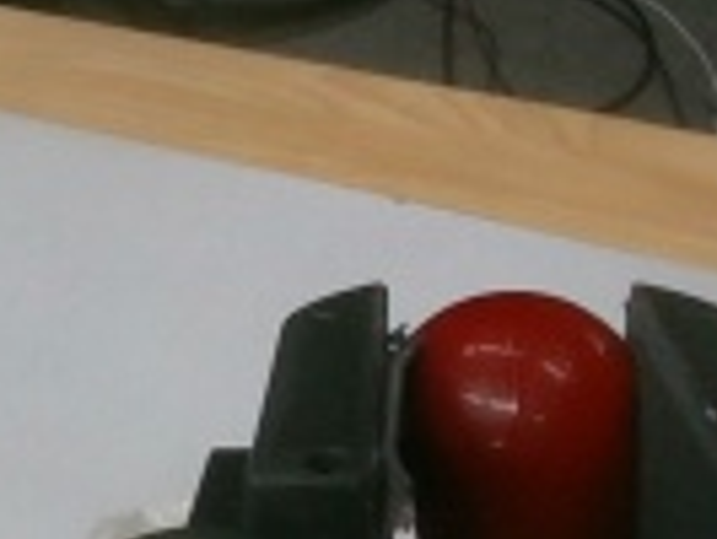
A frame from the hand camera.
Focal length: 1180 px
Question: Which object has the greater depth, pixel <288, 142> or pixel <288, 45>?
Answer: pixel <288, 45>

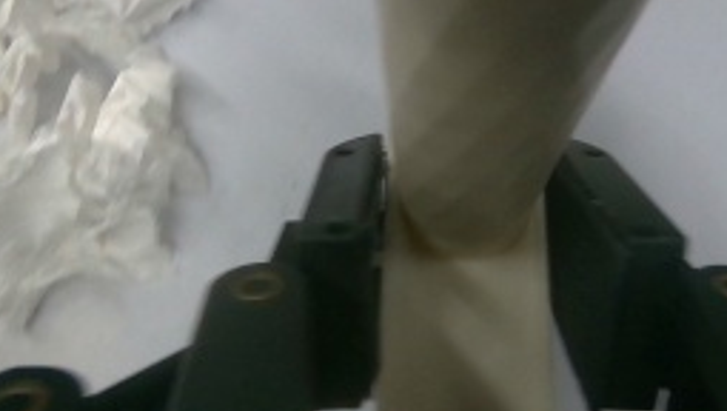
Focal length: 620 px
Question: Which object has the greater depth, pixel <183, 124> or pixel <323, 312>?
Answer: pixel <183, 124>

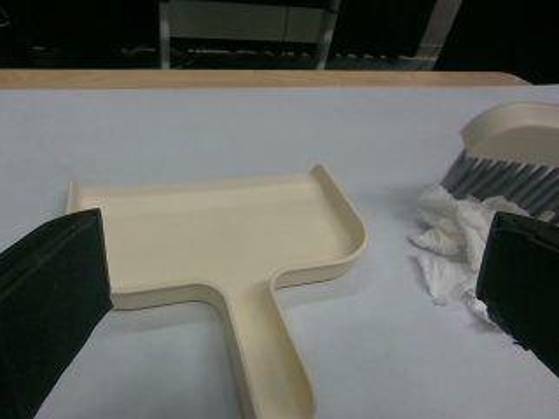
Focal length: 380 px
Question: Which object has the greater depth, pixel <229, 276> or pixel <9, 58>?
Answer: pixel <9, 58>

